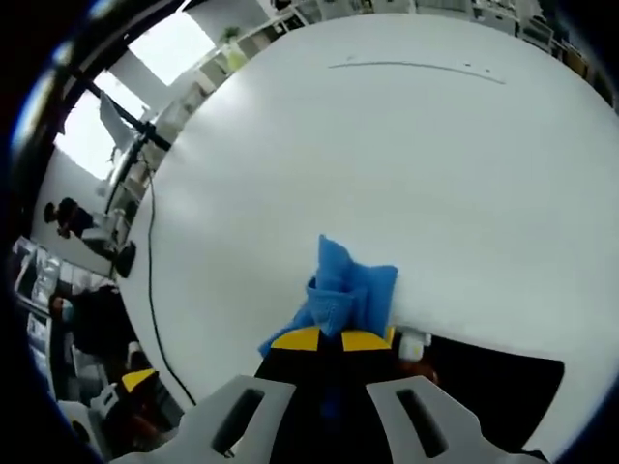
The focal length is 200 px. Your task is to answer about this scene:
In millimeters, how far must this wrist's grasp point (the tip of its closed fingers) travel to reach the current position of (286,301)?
48

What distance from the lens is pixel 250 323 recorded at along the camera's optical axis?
0.525 ft

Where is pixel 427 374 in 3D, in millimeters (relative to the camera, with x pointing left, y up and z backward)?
(-69, -89, -96)

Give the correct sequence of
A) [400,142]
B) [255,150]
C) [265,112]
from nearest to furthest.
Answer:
[400,142] → [255,150] → [265,112]

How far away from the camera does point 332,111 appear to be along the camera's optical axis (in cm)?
21.6

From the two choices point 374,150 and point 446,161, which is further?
point 374,150

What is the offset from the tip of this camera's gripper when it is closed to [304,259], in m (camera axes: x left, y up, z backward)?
(0.024, 0.037, -0.035)

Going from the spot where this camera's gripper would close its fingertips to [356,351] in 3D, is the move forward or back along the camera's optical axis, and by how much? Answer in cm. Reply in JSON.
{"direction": "back", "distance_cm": 4.5}

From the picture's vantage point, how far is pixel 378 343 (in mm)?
88

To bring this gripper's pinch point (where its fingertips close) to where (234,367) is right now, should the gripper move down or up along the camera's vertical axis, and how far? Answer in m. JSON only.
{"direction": "down", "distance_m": 0.068}

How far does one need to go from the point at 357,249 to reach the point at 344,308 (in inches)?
2.26

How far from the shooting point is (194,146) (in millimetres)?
345

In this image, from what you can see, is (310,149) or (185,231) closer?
(310,149)

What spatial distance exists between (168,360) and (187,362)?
0.054 meters

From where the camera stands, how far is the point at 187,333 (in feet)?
0.604

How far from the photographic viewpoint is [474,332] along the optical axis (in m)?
0.098

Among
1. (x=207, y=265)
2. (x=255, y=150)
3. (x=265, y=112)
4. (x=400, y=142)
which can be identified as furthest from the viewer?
(x=265, y=112)

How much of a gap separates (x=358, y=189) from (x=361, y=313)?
0.103m

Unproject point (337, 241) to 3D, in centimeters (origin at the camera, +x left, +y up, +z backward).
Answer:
(-1.3, -0.3, -15.8)

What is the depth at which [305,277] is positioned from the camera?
0.516 ft

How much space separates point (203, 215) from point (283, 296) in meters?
0.166

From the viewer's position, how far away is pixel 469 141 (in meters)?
0.142

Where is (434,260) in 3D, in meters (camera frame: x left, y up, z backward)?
(-0.080, -0.017, -0.127)

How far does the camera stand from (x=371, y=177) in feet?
0.545

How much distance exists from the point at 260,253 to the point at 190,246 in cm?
12.6

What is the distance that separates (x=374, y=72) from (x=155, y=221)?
1.535 feet
